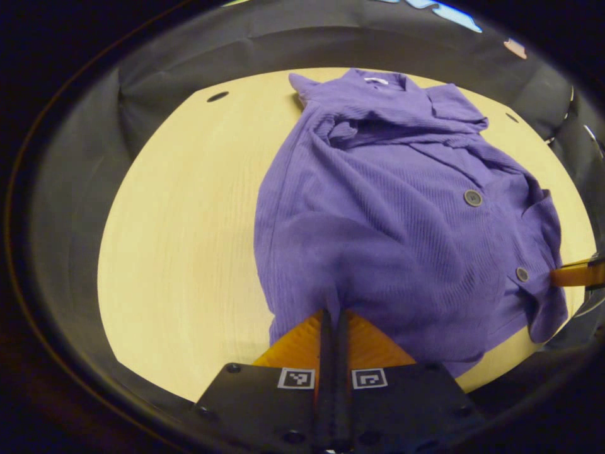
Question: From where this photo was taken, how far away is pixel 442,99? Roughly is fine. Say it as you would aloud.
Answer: twenty-four centimetres

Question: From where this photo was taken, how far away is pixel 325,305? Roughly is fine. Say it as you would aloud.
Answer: fourteen centimetres

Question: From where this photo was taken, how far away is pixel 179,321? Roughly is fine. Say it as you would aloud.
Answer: eighteen centimetres

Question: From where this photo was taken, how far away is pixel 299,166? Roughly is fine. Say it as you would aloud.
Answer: twenty centimetres

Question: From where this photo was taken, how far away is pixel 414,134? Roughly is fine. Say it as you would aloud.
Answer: twenty-two centimetres

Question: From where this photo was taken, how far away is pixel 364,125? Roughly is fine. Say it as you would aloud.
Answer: twenty-two centimetres

